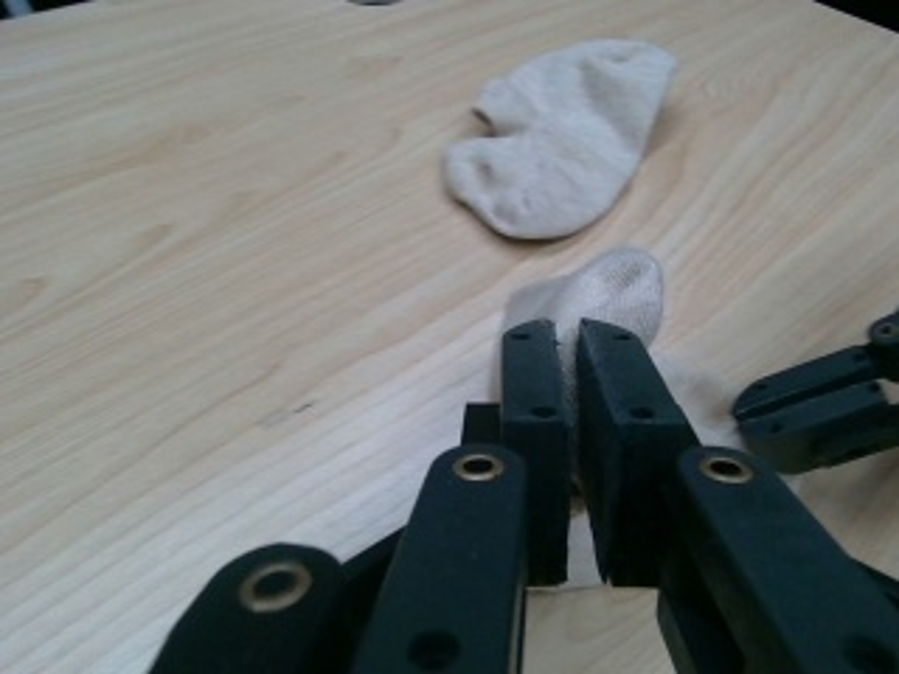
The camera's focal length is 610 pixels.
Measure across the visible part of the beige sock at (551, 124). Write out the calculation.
Physical size ≈ 8.4 cm
Edge pixels: (484, 88), (635, 170)
Apparent size = √((635 − 484)² + (170 − 88)²) = 172 px
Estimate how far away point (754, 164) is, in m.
0.306
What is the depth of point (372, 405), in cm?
20.4
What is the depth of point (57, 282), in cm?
23.2
